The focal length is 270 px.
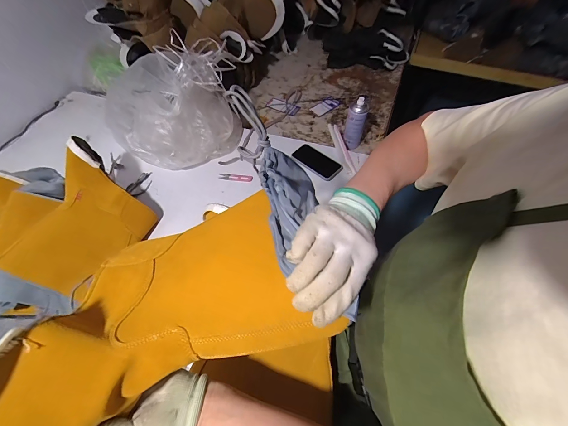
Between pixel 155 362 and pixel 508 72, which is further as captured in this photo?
pixel 508 72

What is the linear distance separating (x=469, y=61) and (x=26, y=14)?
200.1cm

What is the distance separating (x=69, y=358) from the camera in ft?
0.76

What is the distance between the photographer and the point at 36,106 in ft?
3.67

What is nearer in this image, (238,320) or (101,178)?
(238,320)

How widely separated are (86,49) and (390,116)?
1.30 m

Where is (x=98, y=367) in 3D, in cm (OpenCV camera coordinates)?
(-16.4, 13.6, 23.9)

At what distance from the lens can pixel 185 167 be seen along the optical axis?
83.6 centimetres

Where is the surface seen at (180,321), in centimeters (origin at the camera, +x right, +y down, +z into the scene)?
(-10.4, 10.9, 27.3)

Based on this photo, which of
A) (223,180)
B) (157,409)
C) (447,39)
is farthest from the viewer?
(447,39)

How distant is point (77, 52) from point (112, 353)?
1397 millimetres

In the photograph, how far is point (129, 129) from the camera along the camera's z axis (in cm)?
80.9

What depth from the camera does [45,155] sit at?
3.138ft

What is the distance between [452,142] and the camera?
32.5 cm

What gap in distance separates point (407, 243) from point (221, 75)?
729mm

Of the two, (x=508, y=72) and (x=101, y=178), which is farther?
(x=508, y=72)

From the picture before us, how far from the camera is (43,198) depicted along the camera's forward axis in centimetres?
67.2

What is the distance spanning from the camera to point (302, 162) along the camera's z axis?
836 mm

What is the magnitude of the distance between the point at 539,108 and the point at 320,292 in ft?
0.80

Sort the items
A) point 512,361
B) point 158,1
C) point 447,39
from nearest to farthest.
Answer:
point 512,361 → point 158,1 → point 447,39

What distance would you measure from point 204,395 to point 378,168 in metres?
0.35

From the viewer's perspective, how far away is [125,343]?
25.7 centimetres

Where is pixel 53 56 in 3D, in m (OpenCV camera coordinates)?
(-0.945, -0.642, 1.106)
